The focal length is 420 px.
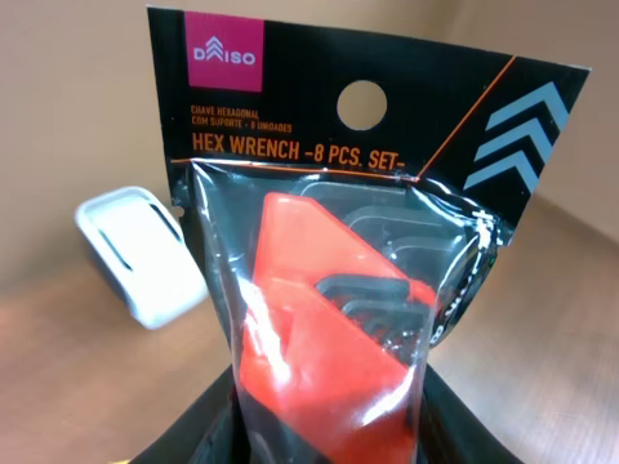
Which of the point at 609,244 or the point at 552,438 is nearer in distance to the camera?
the point at 552,438

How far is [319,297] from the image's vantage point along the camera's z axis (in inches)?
3.47

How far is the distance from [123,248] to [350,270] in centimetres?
41.6

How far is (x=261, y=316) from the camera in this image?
0.09 meters

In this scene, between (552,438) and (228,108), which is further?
(552,438)

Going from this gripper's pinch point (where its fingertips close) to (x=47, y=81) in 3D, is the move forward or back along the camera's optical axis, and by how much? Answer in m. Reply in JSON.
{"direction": "forward", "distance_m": 0.286}

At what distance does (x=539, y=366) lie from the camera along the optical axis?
54.9 centimetres

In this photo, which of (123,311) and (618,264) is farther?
(618,264)

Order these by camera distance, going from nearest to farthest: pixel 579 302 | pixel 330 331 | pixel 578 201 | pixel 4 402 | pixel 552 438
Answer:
pixel 330 331, pixel 4 402, pixel 552 438, pixel 579 302, pixel 578 201

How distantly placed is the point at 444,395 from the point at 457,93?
6.5cm

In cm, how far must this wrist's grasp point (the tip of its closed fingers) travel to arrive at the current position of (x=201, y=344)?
41.0

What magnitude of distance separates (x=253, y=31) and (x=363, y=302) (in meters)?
0.06

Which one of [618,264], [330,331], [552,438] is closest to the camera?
[330,331]

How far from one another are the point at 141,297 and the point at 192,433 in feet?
1.34

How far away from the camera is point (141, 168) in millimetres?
519

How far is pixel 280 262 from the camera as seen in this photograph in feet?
0.30

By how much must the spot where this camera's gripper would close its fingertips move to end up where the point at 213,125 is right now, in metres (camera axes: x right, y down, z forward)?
(-0.026, -0.059, 0.004)

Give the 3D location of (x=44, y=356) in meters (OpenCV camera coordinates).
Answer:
(-0.266, 0.125, 0.430)

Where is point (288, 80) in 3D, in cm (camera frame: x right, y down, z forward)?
(-0.5, -3.4, 9.5)

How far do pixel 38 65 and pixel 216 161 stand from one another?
0.36 metres

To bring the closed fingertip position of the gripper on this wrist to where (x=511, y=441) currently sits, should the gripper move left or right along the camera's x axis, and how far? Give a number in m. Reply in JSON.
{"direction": "right", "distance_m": 0.227}

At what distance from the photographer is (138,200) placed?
1.610ft

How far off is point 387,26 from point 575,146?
44.9 cm

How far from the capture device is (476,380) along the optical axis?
0.51 m

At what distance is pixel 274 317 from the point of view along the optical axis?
0.09m

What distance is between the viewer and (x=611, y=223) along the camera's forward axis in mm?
824

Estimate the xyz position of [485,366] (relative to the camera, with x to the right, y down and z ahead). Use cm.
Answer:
(23.0, 17.6, 53.2)
